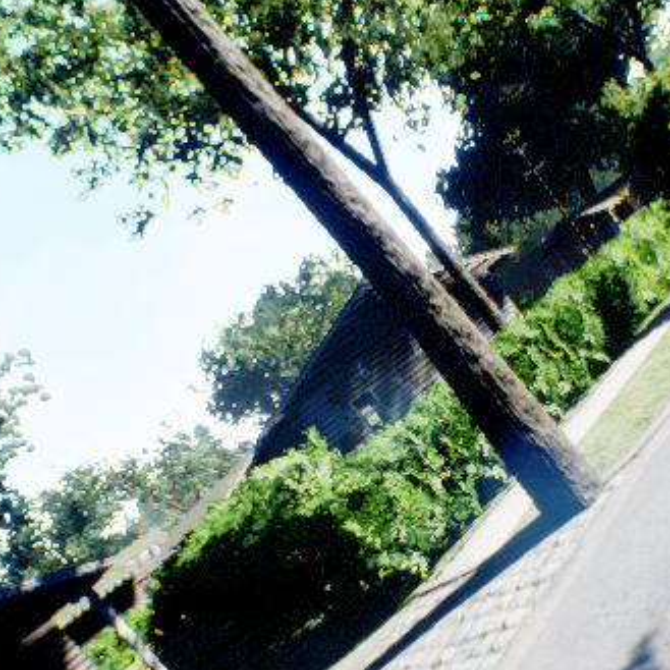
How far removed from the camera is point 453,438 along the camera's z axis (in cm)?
1124

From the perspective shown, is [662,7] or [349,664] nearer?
[349,664]

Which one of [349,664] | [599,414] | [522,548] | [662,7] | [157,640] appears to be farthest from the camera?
[662,7]

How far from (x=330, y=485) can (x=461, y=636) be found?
3.59 metres

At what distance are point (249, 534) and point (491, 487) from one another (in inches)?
167

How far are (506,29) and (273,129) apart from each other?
1155 inches

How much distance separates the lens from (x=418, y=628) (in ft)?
25.8

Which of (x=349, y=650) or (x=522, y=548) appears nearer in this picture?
(x=522, y=548)

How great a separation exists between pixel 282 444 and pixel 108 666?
58.4 feet

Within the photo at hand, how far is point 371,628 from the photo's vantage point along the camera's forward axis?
952 centimetres

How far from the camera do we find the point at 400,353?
83.8 ft

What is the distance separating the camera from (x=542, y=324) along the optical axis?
46.4ft

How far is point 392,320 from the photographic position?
25866 millimetres

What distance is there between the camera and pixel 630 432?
8611 mm

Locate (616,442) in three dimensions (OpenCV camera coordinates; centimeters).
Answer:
(400, 152, 866)

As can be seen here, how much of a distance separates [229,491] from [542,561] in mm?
47757

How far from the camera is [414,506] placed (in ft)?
33.0

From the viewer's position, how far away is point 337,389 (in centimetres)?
2479

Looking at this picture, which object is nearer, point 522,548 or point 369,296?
point 522,548

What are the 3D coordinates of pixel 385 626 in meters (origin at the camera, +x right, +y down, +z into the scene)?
(0.73, 4.30, 9.09)

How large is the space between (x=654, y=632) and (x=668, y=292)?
1695 centimetres

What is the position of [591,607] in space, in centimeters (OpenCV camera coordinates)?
(222, 237, 510)

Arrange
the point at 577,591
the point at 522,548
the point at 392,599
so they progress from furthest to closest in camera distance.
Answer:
the point at 392,599, the point at 522,548, the point at 577,591
